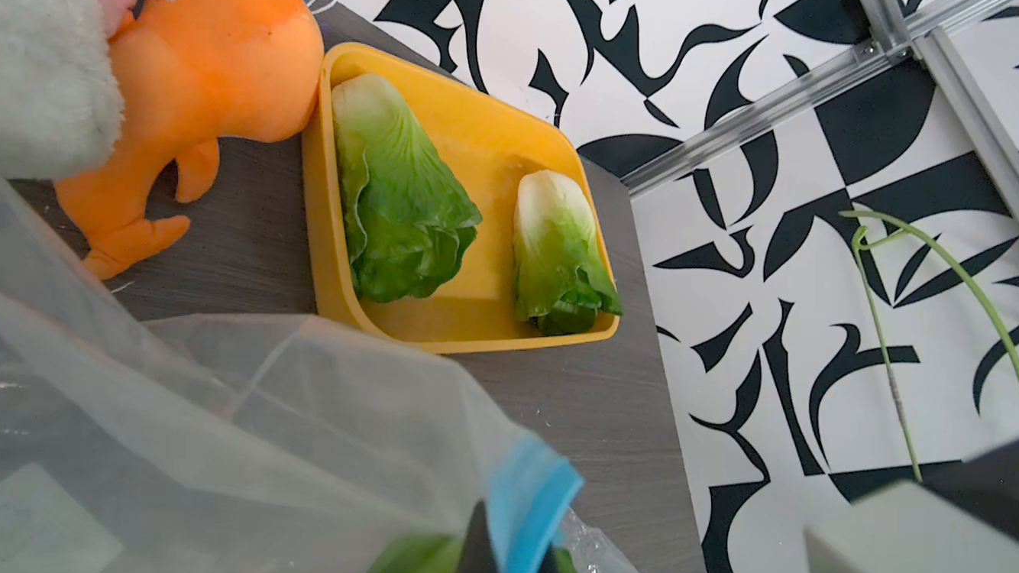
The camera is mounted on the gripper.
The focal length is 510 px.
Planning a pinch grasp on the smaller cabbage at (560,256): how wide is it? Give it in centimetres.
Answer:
around 9.6 cm
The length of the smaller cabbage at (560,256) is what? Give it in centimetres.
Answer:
around 16.9 cm
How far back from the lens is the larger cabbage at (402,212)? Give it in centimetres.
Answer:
around 34.1 cm
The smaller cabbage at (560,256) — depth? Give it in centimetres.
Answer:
around 50.3 cm
